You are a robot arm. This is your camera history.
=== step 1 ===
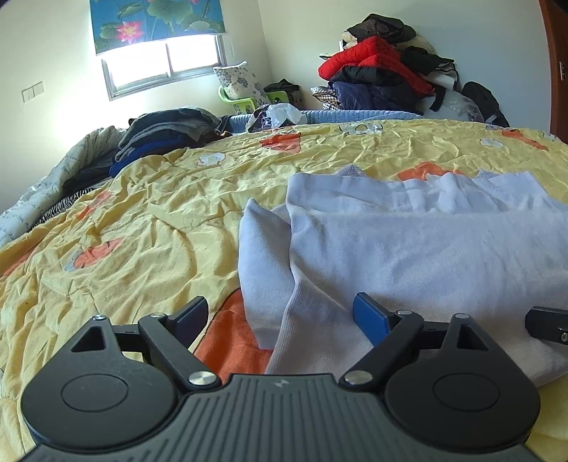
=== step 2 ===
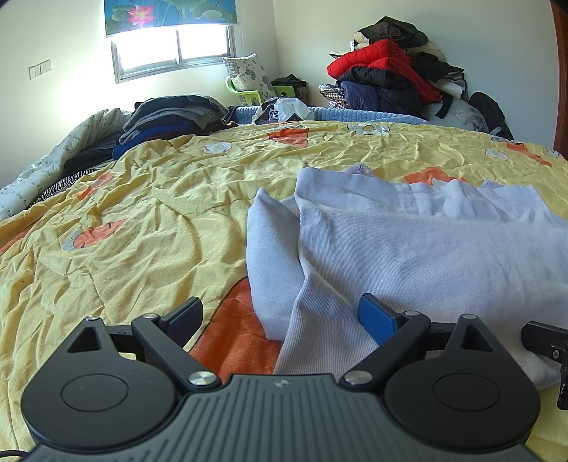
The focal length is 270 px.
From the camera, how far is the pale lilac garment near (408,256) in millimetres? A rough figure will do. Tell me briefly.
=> That's 170 millimetres.
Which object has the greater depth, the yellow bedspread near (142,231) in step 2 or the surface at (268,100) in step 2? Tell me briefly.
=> The surface at (268,100) in step 2 sits farther back.
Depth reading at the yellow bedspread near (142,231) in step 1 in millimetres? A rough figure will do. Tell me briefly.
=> 283 millimetres, roughly.
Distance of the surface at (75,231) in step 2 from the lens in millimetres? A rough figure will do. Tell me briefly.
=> The surface at (75,231) in step 2 sits about 266 millimetres away.
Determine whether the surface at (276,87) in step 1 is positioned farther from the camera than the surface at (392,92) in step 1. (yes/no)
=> yes
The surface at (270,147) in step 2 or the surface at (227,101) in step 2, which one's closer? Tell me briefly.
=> Looks like the surface at (270,147) in step 2.
